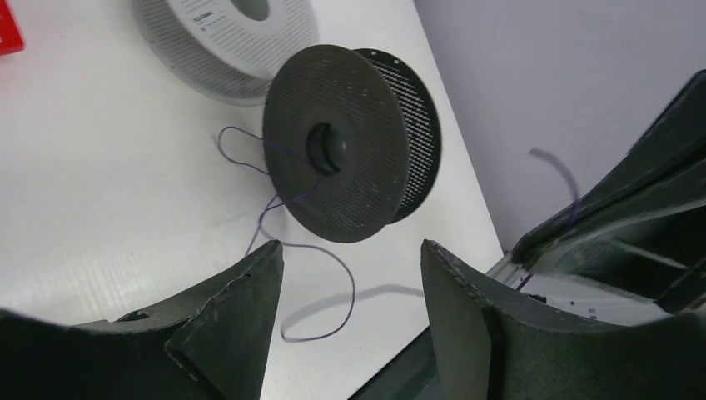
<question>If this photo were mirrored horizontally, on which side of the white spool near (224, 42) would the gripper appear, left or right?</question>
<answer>left</answer>
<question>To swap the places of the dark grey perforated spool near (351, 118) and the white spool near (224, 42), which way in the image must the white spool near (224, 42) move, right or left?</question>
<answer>right</answer>
